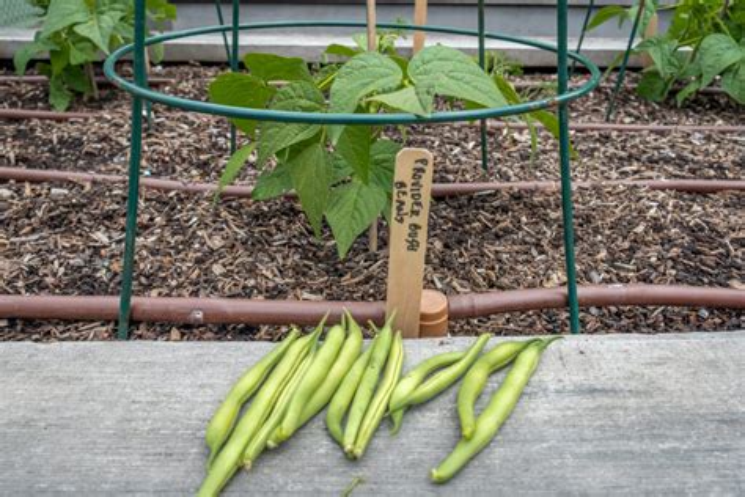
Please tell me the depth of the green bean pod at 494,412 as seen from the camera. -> ~83.5 centimetres.
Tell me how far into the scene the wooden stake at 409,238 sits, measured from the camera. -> ~89.9 centimetres.
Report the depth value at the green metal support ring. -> ~83.0 centimetres.
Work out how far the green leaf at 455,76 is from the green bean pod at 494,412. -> ~25.5 centimetres.
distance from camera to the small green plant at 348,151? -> ~92.2 centimetres.
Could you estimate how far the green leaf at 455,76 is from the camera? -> ~85.9 centimetres.
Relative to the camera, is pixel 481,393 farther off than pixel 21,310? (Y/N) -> N.
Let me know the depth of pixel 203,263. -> ~113.2 centimetres.
